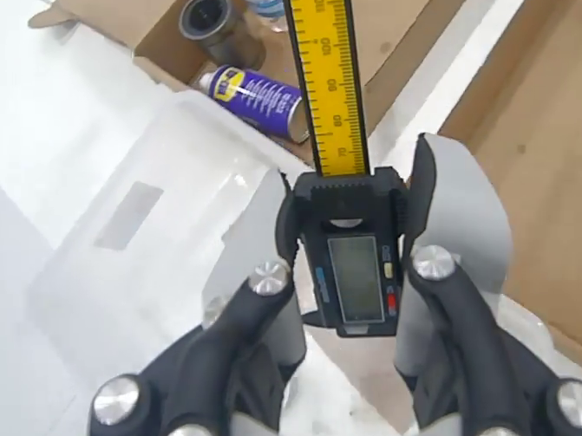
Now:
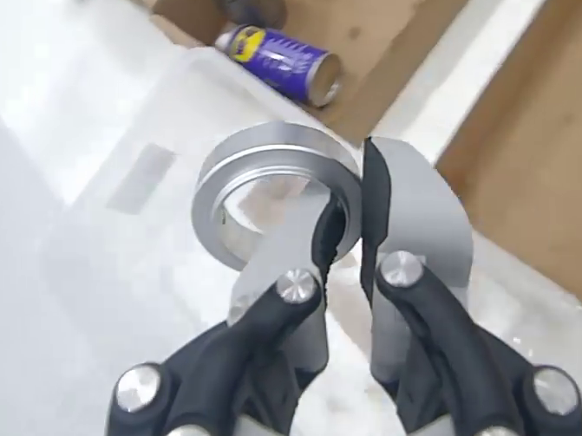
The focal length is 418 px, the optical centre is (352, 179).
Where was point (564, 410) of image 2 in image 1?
on the gripper
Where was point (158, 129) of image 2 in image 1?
[146, 168]
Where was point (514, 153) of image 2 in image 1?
hidden
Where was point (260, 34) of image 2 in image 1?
[241, 75]
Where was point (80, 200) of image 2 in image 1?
[69, 239]
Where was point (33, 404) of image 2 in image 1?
out of view
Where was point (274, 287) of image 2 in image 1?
moved
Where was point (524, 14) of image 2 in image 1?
[482, 56]
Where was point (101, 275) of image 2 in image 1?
[88, 310]
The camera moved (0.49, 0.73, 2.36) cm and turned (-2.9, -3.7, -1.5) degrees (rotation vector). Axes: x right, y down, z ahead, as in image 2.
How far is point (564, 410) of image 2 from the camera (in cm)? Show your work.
In image 1: it moves with the camera, so can't triangulate
Depth by eye ~ 6.7 cm
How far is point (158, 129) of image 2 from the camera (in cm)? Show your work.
In image 1: (146, 168)
Lens distortion: small
With the camera's turn undone = (146, 168) rotated by (2.9, 3.7, 1.5) degrees = (179, 142)
Shift in x = 179 - 158 = 21 px
Pixels from centre = 179 - 352 = -173 px
Depth = (focal length * move right - pixels from centre * move ahead) / shift = (418 * 0.49 - (-173) * 2.36) / 21 = (204.82 - (-408.28)) / 21 = 613.1 / 21 = 29.2 cm
